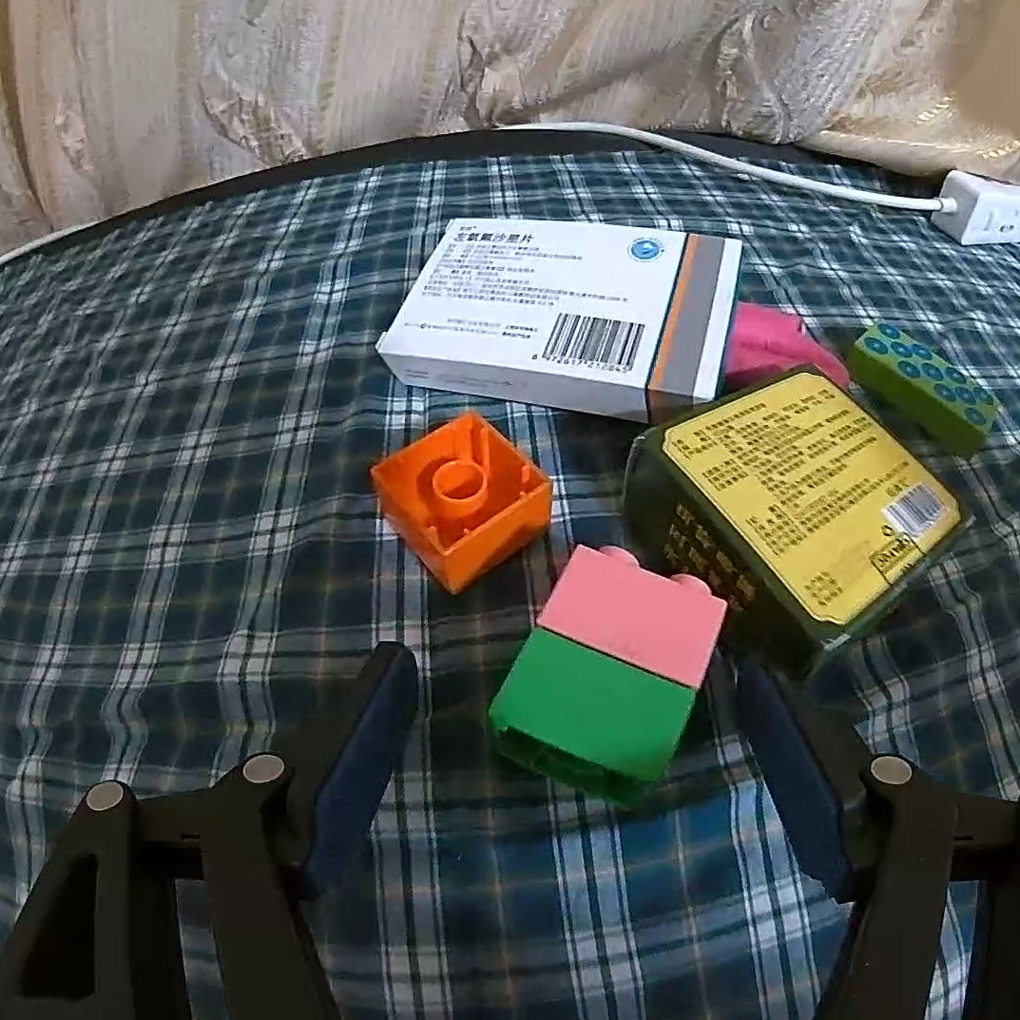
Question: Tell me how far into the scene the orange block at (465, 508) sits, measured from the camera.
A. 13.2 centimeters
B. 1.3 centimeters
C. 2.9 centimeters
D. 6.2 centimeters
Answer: A.

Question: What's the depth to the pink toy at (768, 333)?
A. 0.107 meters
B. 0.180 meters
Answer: B.

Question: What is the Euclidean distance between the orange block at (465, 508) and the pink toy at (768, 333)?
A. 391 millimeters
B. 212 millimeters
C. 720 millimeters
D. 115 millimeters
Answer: D.

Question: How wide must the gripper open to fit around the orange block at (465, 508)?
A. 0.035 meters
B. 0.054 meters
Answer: A.

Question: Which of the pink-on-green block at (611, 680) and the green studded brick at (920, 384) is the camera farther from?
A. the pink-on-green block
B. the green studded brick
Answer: B.

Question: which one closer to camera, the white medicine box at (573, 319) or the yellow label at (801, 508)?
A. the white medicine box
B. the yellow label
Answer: B.

